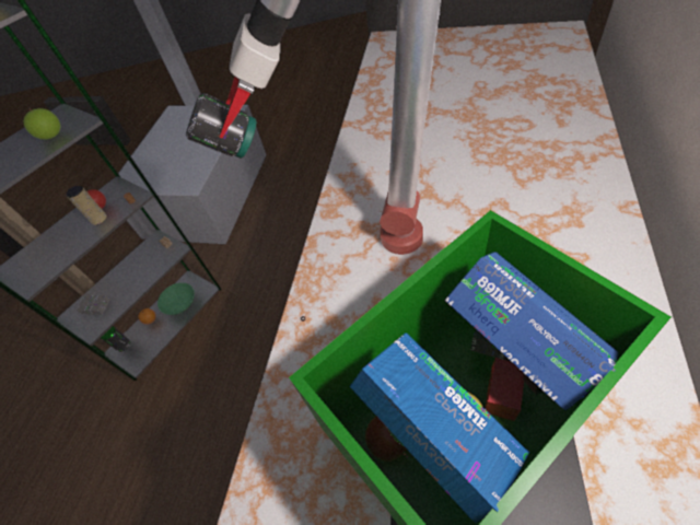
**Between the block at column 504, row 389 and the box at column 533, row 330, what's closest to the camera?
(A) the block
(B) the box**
B

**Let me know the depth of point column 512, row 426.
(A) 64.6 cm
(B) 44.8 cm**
A

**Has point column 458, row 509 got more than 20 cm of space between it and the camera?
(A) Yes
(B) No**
A

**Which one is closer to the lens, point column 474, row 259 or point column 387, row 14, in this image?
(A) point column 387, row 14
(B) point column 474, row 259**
B

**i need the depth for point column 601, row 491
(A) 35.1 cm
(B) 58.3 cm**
B

